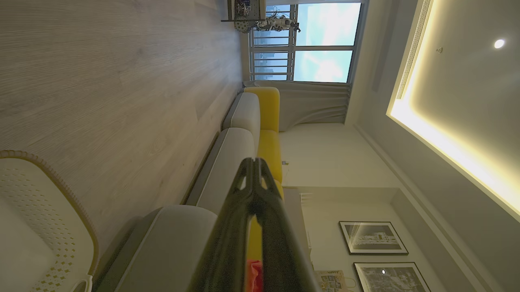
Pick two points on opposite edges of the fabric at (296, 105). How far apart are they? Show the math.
Physical size ~ 82.8 cm
Endpoints: (296, 124), (297, 82)
Size in pixels = sqrt((297 - 296)**2 + (124 - 82)**2) = 42 px
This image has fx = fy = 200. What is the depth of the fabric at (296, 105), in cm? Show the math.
Distance = focal length * physical size / size in pixels = 200 * 82.8 / 42 = 394.3 cm
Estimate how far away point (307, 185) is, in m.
2.570
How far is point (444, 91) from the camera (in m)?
2.429
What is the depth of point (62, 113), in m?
0.471
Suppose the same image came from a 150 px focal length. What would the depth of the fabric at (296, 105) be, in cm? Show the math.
Distance = focal length * physical size / size in pixels = 150 * 82.8 / 42 = 295.7 cm
